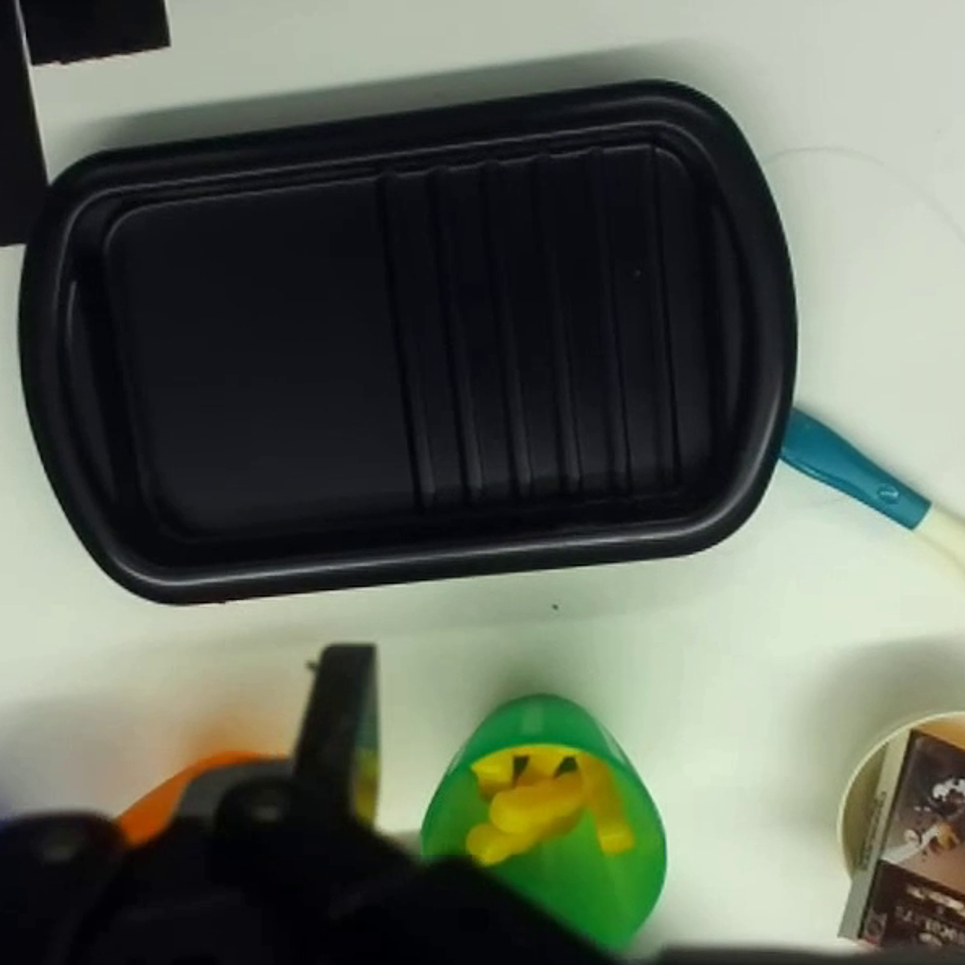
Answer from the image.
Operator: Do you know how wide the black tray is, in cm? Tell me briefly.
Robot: Around 15.3 cm across.
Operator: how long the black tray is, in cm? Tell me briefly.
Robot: around 26.4 cm
